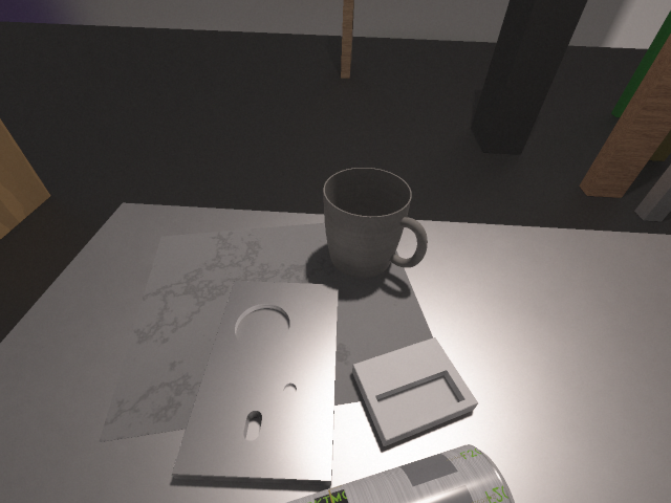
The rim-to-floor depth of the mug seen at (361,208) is 8.7cm.
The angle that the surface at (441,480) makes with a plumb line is 69 degrees.
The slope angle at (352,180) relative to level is 89 degrees.
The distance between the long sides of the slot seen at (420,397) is 2.6cm.
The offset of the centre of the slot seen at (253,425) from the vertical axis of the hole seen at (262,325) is 8.7cm.
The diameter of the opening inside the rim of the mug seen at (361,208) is 8.4cm.
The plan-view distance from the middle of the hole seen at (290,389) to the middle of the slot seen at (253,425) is 3.7cm.
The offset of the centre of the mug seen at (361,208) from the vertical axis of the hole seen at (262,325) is 14.3cm.
